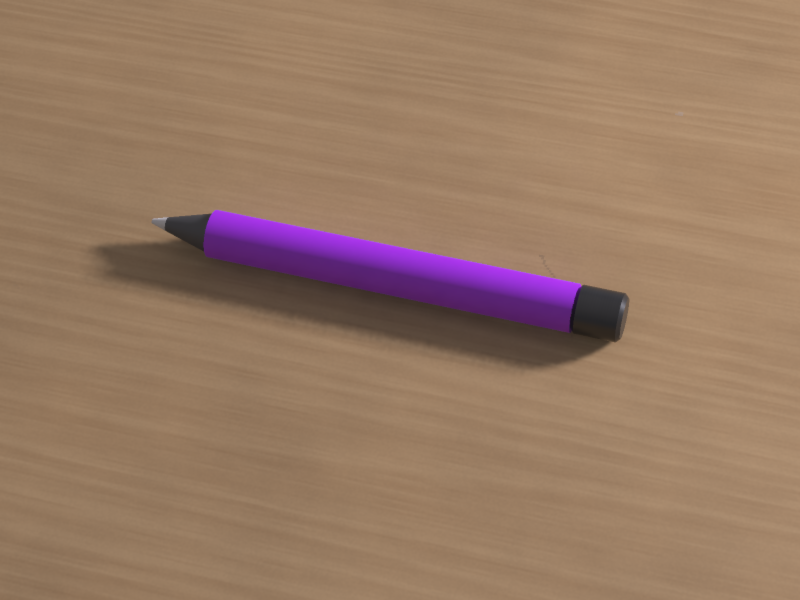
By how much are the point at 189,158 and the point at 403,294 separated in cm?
7.8

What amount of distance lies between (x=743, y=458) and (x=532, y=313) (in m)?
0.06

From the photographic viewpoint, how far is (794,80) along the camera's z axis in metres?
0.54

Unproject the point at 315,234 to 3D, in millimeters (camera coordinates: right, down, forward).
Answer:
(-21, -17, 500)

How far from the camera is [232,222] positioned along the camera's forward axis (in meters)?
0.50

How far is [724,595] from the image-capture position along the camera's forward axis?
0.45 meters

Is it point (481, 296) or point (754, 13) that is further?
point (754, 13)

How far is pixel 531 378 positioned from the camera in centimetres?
48.6

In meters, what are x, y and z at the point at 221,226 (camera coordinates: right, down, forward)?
(-0.046, -0.019, 0.503)

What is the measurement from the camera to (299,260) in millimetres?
499

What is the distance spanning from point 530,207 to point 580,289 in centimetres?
3.9

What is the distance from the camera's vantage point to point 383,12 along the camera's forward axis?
0.56 m

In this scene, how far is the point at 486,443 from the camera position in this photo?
47.6 cm

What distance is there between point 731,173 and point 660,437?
8.5 centimetres

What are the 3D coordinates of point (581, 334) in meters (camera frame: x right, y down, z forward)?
(0.045, 0.009, 0.487)

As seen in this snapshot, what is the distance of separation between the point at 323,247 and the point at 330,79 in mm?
69

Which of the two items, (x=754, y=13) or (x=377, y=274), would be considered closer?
(x=377, y=274)

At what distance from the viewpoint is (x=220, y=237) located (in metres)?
0.50

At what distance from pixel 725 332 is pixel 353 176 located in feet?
0.35

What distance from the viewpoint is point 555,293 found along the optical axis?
485 mm
